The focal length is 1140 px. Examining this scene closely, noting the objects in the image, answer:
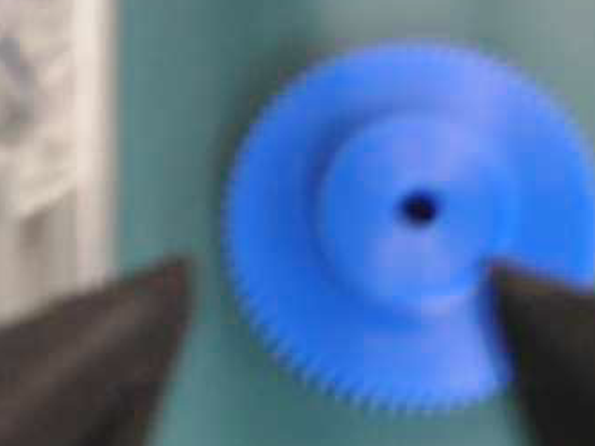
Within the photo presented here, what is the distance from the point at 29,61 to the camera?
33.4 centimetres

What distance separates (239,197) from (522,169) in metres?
0.077

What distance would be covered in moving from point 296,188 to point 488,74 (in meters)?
0.063

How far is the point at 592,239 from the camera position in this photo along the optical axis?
0.978 feet

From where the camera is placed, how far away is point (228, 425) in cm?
29.3

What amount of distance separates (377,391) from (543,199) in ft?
0.227

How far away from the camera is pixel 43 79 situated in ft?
1.088

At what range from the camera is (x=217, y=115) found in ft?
1.083

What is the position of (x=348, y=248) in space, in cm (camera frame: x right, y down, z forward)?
(1.3, 0.7, 29.5)

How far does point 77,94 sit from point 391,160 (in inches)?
3.70

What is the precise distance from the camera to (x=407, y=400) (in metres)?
0.283

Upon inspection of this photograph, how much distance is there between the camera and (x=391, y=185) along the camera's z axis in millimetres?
300

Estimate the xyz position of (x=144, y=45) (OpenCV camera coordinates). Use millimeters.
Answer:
(-45, -52, 341)

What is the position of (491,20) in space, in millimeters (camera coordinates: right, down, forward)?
(58, -61, 338)

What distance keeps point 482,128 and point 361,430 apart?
8.8cm

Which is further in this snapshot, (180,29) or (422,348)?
(180,29)

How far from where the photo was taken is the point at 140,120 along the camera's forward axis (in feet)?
1.084

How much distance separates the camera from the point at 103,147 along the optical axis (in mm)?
327

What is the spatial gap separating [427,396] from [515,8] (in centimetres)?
12.7
